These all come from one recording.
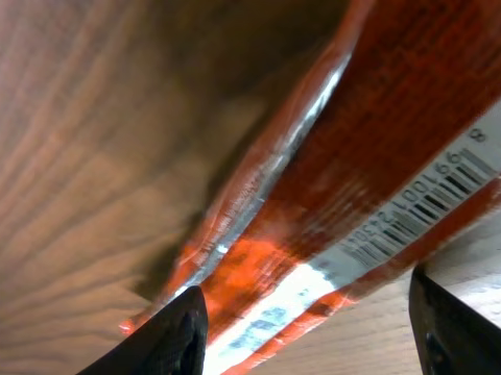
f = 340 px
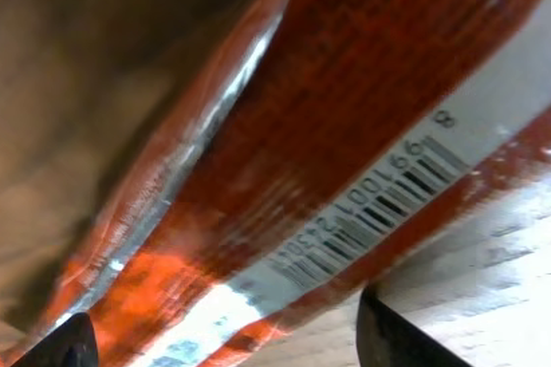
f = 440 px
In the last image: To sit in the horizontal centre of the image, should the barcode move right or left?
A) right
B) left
B) left
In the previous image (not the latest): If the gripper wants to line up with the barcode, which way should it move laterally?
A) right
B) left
A) right
